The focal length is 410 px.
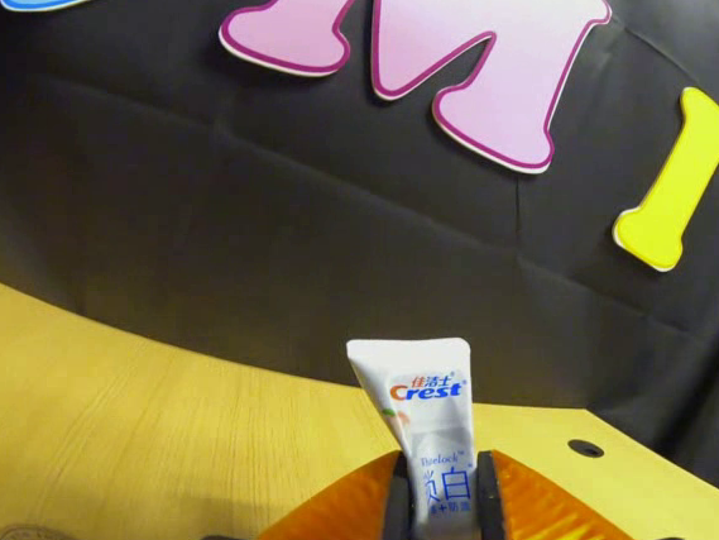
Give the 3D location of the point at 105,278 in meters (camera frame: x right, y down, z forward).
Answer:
(-0.274, 0.009, 0.371)

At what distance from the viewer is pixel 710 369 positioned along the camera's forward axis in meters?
0.535

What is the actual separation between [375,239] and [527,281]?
0.636ft

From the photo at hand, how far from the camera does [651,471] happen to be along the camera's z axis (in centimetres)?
38.0

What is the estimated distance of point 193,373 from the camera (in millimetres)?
381

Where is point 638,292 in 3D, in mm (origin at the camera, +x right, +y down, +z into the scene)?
(401, 37, 485)

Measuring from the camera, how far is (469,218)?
40.7 cm

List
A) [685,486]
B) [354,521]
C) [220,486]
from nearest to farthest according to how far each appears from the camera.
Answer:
[354,521]
[220,486]
[685,486]

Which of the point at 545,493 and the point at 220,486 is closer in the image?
the point at 545,493

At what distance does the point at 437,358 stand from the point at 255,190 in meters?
0.289

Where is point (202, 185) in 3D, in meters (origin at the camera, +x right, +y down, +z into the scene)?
(-0.148, -0.087, 0.350)

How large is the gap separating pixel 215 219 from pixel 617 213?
46.9 cm

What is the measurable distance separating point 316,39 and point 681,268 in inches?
24.32

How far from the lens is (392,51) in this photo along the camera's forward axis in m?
0.327

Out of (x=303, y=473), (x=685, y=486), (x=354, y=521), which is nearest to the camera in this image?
(x=354, y=521)

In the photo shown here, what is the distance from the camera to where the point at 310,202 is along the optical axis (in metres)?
0.375

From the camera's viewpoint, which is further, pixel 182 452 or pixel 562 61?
pixel 562 61

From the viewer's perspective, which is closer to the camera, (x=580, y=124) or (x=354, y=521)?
(x=354, y=521)

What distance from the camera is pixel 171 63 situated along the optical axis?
11.60 inches

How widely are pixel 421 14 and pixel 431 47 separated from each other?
1.64 inches

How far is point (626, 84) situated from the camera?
1.238 feet

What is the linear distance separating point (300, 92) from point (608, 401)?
680 millimetres

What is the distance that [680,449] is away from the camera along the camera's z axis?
0.519m
